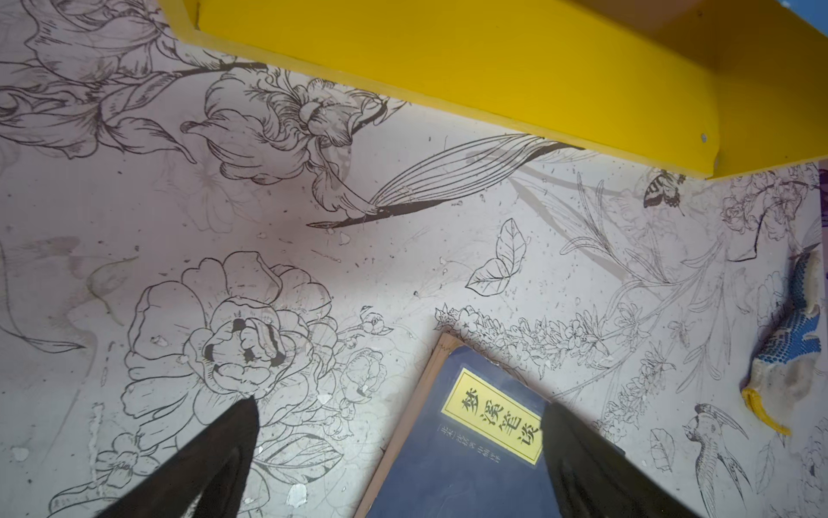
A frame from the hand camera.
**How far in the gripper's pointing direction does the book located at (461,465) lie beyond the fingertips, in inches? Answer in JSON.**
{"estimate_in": 2.0}

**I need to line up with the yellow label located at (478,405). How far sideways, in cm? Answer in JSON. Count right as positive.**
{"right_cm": 5.6}

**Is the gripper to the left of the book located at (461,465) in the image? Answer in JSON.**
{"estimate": true}

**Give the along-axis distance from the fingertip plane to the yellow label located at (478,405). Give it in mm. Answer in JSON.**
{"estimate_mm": 69}

